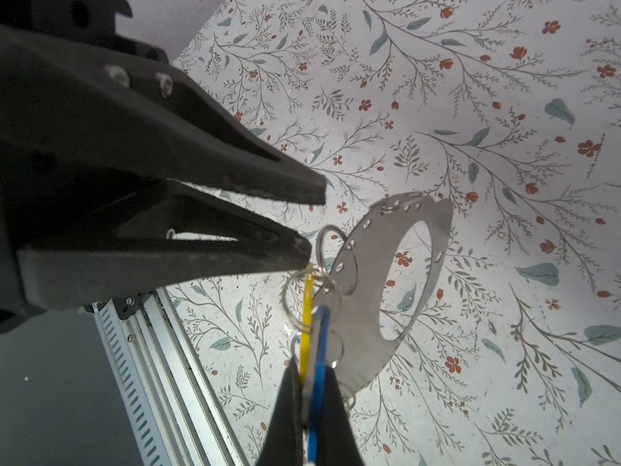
> How long would a straight line from the blue key tag seen at <320, 361> to pixel <197, 87> be (centimetres)?
Roughly 10.0 centimeters.
> What's the z-distance of the blue key tag seen at <320, 361> from the camera (centimetres)?
It's roughly 7.6 centimeters from the lens.
> how far away is pixel <421, 352> from the camera in this shot
[centimetres]
27.8 centimeters, roughly.
> Does pixel <244, 90> sit beyond the 20 centimeters mark from the camera? (Y/N)
Y
> How far away from the viewer does pixel <69, 400> sit (centimetres)?
Looks like 43.2 centimeters.
